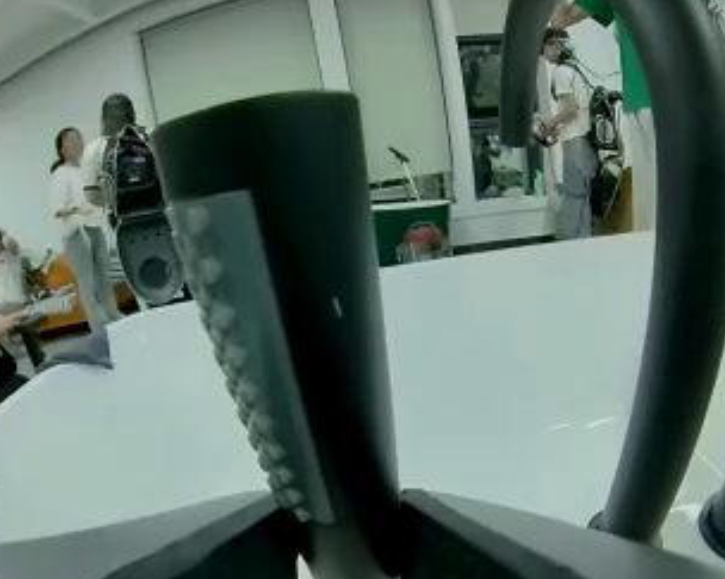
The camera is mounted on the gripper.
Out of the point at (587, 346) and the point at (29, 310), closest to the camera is the point at (587, 346).
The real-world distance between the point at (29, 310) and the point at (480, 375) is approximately three hundred seventy-seven centimetres.
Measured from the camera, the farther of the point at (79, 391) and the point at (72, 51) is the point at (72, 51).
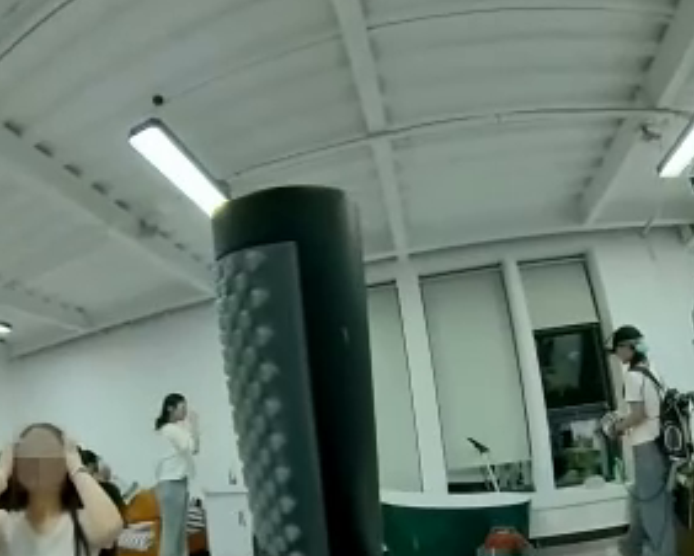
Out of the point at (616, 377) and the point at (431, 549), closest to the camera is the point at (431, 549).
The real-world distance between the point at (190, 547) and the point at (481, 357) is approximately three hundred thirty-one centimetres.
